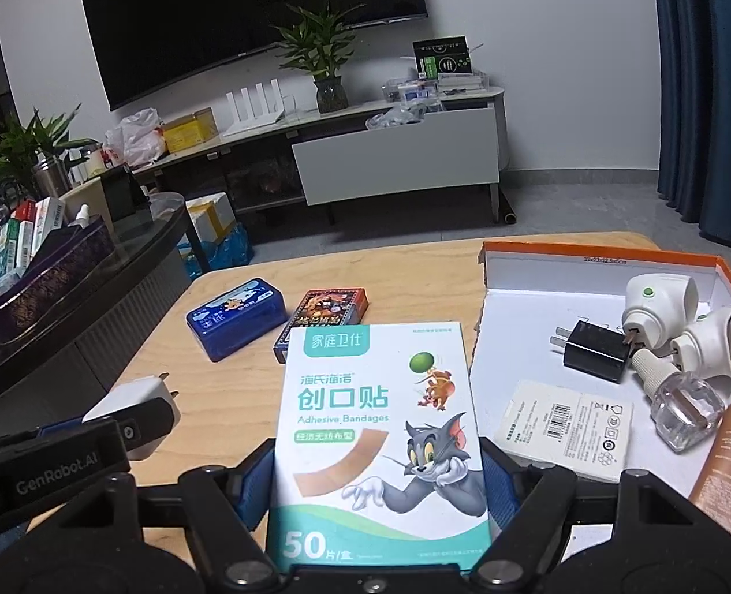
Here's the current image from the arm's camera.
Prompt: What's the camera depth reading for the dark television at 257,14? In meters, please. Digits only.
Response: 1.37

Prompt: What's the camera depth reading for pixel 145,153? In meters, please. Digits only.
Response: 1.47

Prompt: What's the camera depth reading for pixel 281,243? In meters, please. Digits only.
Response: 1.62

Prompt: What's the camera depth reading for pixel 564,346? In meters, please. Digits only.
Response: 0.29

Prompt: What's the camera depth reading for pixel 502,462? In meters, please. Digits only.
Response: 0.11

